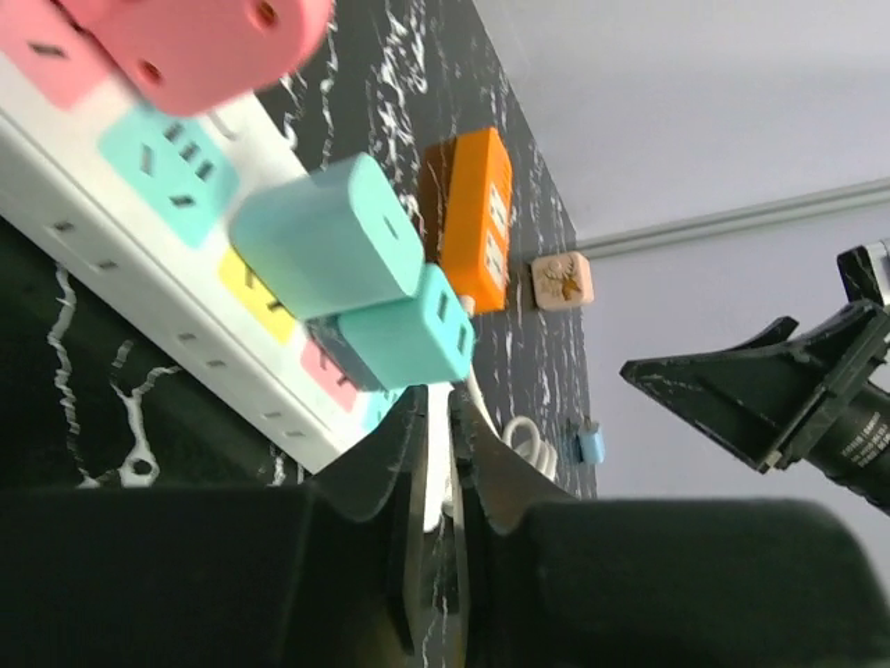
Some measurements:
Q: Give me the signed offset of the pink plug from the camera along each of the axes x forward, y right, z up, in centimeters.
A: [12.1, -5.8, 6.4]
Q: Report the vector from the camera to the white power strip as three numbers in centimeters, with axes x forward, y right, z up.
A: [14.5, -7.0, 1.2]
